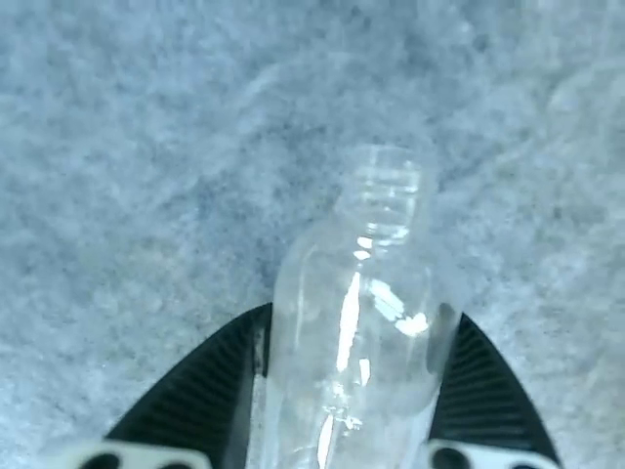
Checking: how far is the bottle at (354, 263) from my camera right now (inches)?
Approx. 4.3 inches.

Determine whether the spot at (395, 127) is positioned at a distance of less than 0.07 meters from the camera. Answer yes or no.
No.

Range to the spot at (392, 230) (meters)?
Approx. 0.108 meters.

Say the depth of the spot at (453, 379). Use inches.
Approx. 3.8 inches.

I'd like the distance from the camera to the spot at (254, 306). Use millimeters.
Approx. 129 millimeters.

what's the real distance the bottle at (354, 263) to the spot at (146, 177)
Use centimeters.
Approx. 5.7 centimeters.

